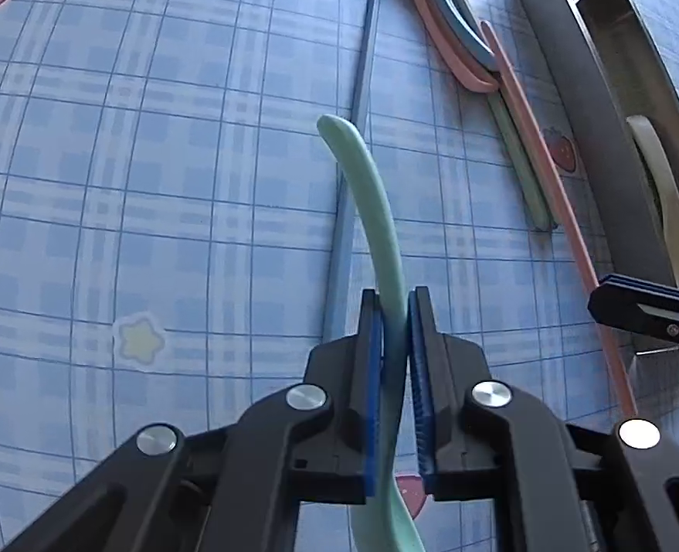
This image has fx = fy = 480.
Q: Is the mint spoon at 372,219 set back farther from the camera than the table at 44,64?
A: No
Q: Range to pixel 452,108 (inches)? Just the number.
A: 9.1
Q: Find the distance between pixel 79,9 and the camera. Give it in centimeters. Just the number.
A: 17.0
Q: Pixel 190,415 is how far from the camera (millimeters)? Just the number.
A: 164
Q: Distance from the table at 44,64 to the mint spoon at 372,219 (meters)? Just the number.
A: 0.161
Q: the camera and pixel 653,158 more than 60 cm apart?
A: No
